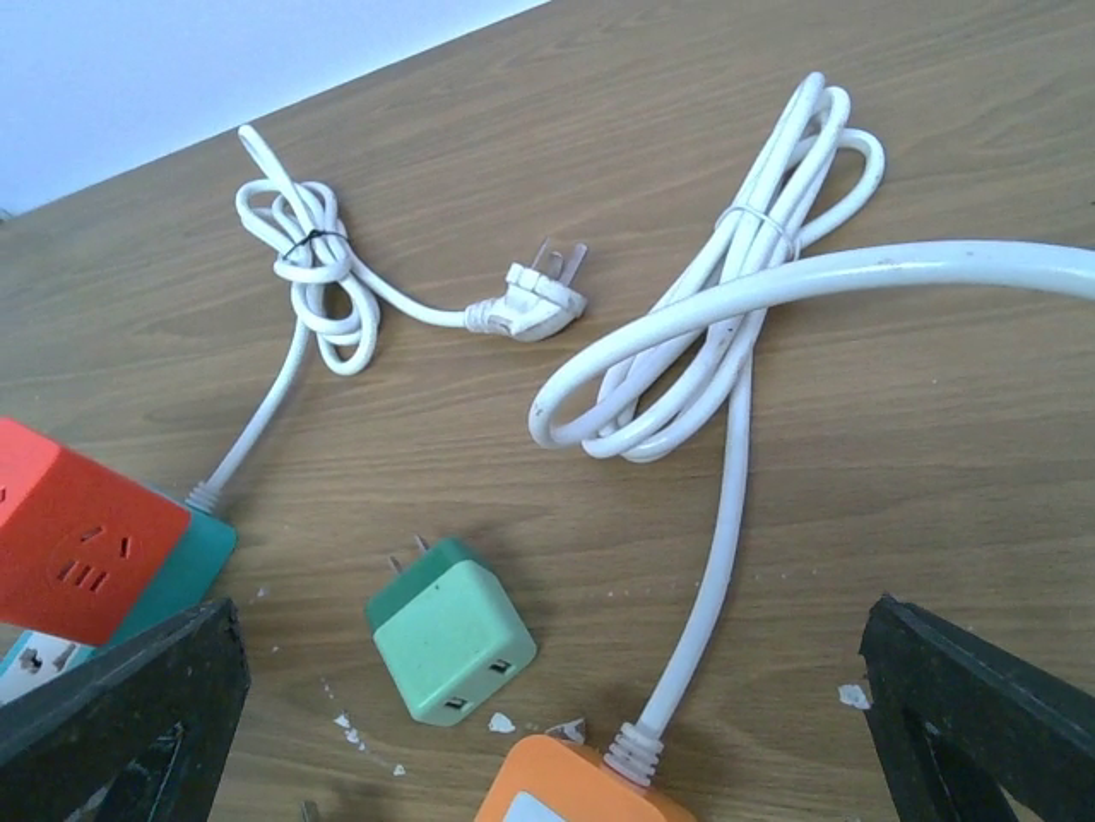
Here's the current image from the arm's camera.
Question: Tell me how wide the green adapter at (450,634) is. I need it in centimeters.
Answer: 4.3 centimeters.

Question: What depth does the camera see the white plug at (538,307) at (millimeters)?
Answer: 268 millimeters.

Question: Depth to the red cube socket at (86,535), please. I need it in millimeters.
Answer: 240 millimeters.

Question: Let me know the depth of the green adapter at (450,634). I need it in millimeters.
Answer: 205 millimeters.

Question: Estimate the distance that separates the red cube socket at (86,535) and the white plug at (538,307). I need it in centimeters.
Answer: 18.7 centimeters.

